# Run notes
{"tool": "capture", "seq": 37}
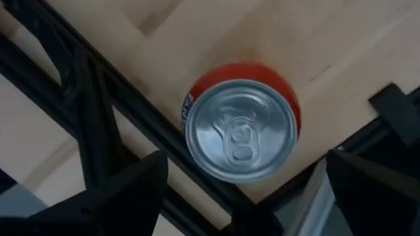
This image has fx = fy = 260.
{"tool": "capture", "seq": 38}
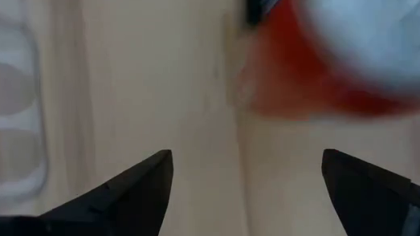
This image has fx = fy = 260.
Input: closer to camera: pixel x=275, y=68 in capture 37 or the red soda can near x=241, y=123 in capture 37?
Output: The red soda can near x=241, y=123 in capture 37
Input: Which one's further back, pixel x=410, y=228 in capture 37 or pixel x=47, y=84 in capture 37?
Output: Pixel x=47, y=84 in capture 37
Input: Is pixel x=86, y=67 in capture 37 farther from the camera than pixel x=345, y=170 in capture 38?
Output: Yes
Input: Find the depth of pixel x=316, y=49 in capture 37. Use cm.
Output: 22.7 cm
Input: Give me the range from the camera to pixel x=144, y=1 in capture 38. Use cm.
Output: 20.6 cm
